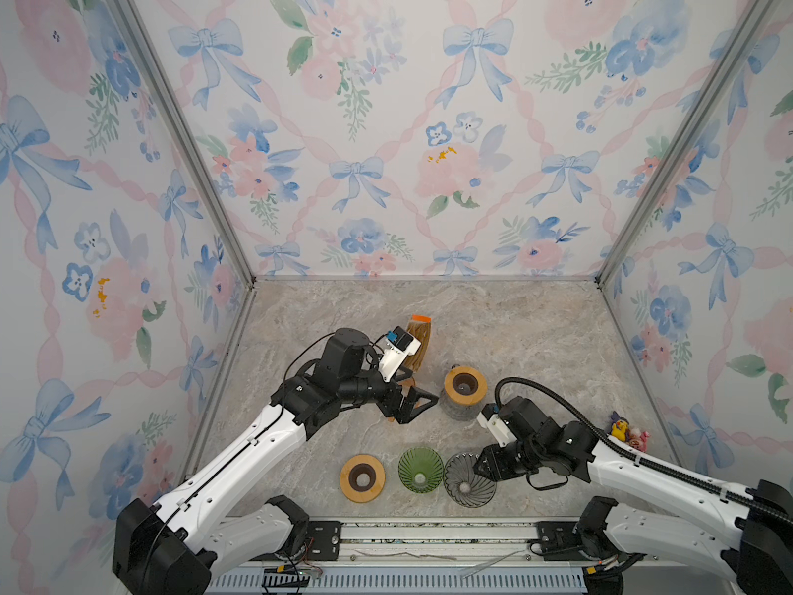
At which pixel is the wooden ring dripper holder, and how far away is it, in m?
(474, 397), 0.854 m
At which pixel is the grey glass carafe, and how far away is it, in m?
(458, 411), 0.897 m
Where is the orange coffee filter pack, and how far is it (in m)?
(419, 327), 1.010 m
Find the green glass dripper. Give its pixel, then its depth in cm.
(421, 470), 83.2 cm
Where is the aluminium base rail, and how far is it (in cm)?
(372, 558), 74.1 cm
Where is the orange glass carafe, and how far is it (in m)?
(407, 386), 0.641 m
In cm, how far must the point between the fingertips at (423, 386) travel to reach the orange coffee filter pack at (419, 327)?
30.8
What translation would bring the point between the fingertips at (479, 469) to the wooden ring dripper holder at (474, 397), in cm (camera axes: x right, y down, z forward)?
0.1, -14.2, 5.5
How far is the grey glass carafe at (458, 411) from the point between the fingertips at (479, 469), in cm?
14.4
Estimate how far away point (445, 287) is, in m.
1.23
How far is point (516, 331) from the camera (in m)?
1.12
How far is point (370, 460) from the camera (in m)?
0.84
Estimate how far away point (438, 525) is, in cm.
78.9
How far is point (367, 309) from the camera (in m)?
1.16
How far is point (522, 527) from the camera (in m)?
0.79
